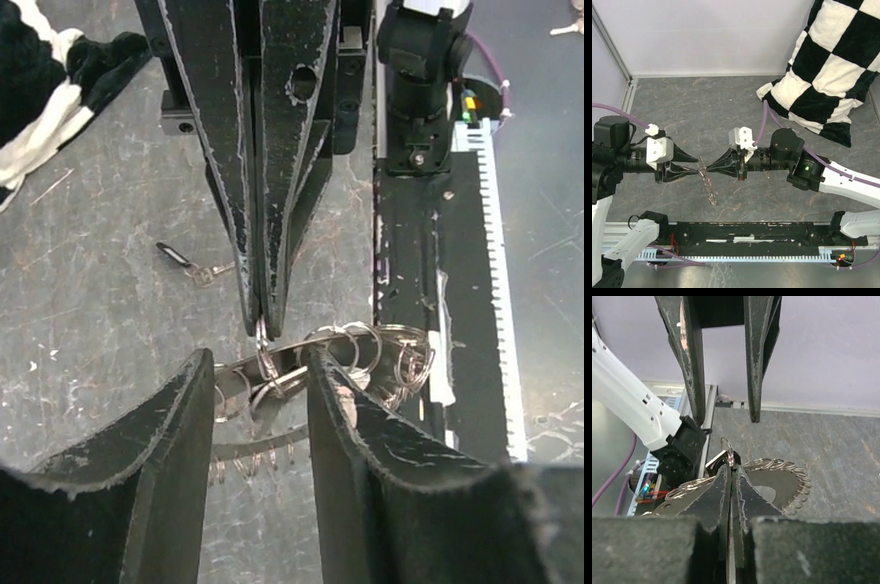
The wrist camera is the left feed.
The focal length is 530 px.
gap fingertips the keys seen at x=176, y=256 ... 43.8 centimeters
